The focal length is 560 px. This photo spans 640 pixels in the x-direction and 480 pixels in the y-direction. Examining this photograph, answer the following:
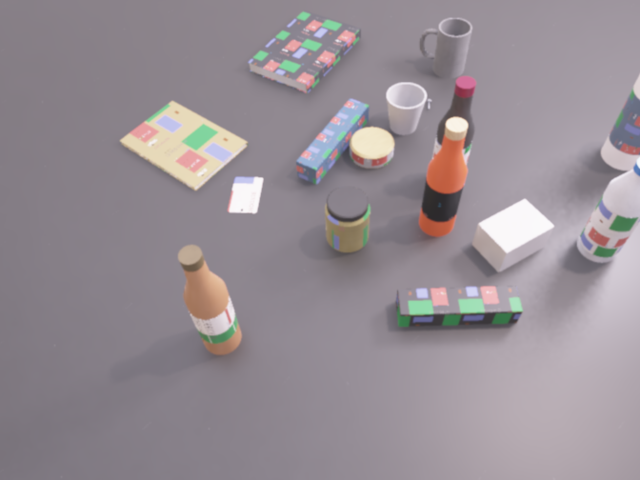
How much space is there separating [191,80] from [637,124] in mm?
897

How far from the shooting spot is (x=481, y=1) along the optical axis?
1.401 meters

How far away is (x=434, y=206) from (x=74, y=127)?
784mm

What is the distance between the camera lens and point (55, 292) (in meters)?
0.946

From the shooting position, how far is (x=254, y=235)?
1.002 m

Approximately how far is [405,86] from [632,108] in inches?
15.64

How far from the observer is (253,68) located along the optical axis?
1.265 m

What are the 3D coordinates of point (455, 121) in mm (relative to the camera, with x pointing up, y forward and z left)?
(172, 821, -196)

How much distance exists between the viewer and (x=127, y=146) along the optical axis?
114.5 centimetres

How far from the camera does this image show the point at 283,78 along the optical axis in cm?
123.6

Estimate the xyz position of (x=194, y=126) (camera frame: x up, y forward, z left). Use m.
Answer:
(0.237, 1.163, 0.261)

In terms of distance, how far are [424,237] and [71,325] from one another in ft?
2.000

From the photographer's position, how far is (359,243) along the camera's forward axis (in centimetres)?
95.3

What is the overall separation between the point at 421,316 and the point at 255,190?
1.324 feet

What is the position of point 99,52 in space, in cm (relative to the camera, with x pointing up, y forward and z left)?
(45.3, 134.5, 53.4)

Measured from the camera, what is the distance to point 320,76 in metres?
1.243

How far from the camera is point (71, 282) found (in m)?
0.957

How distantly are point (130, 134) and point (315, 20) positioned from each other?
52.5cm

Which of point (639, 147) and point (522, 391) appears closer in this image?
point (522, 391)

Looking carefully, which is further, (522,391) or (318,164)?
(318,164)
